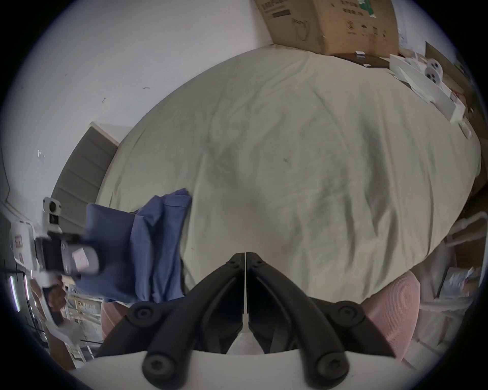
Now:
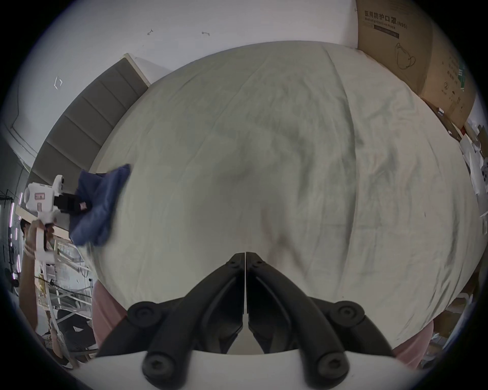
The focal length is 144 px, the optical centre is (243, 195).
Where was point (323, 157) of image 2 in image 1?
[184, 167]
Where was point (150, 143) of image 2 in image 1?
[119, 193]
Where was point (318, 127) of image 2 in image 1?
[187, 148]
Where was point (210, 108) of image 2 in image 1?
[144, 160]
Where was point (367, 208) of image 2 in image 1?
[204, 185]
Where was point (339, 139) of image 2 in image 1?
[196, 148]
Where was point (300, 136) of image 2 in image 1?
[176, 159]
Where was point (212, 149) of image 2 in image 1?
[142, 186]
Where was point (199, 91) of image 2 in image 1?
[142, 147]
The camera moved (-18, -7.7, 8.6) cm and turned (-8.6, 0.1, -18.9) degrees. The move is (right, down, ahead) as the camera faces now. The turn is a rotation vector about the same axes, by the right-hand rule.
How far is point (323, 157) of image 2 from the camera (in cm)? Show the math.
In image 1: (184, 167)
Lens distortion: too large to triangulate
Depth by eye ≈ 15.4 cm
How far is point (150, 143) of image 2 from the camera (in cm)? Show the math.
In image 1: (119, 193)
Lens distortion: too large to triangulate
Depth by eye ≈ 27.3 cm
